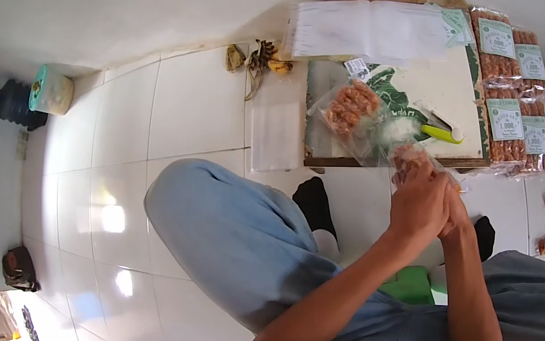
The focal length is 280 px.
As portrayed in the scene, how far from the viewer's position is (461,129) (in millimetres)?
451

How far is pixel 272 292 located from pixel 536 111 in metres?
0.736

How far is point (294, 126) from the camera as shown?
0.756 meters

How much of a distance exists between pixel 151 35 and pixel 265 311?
0.981m

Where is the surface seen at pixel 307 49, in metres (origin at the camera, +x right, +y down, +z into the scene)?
(0.069, -0.268, 0.567)

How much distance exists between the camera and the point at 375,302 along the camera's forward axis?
39.0cm

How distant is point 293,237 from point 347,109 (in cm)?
26.5

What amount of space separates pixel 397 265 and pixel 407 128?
0.997 feet

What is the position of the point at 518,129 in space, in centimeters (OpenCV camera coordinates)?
(54.0, -8.8, 42.6)

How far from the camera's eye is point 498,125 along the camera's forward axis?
1.460ft

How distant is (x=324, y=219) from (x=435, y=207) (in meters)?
0.375

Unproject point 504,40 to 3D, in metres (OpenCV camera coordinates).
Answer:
(0.519, -0.306, 0.410)

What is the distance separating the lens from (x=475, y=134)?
442 mm

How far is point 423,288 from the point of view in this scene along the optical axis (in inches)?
20.19

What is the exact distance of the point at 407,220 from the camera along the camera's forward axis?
31.5 cm

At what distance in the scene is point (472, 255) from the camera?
0.326 metres

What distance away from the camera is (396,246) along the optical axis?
0.311 meters
